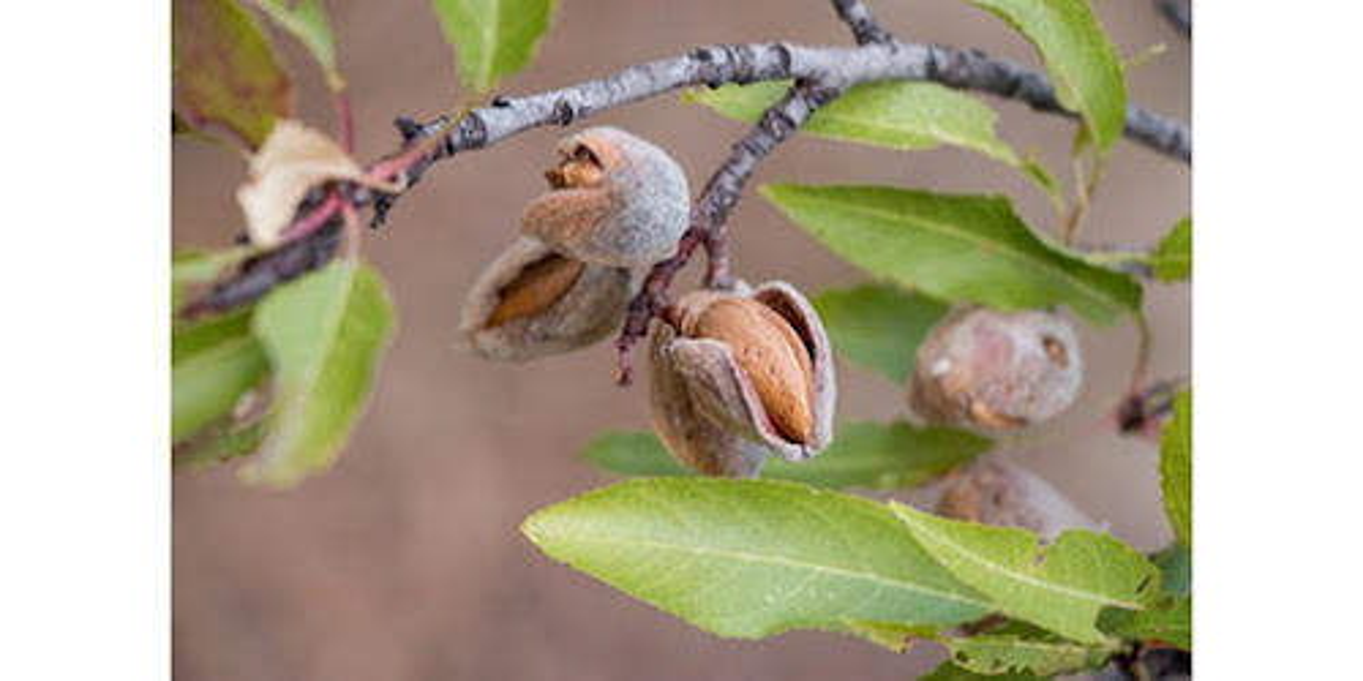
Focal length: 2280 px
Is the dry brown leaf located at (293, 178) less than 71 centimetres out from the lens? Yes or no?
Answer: yes
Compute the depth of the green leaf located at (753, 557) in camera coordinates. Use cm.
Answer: 42.7 centimetres
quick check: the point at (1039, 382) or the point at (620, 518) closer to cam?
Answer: the point at (620, 518)
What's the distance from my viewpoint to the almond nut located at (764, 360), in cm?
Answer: 39.1 centimetres
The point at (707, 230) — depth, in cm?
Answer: 41.4 centimetres
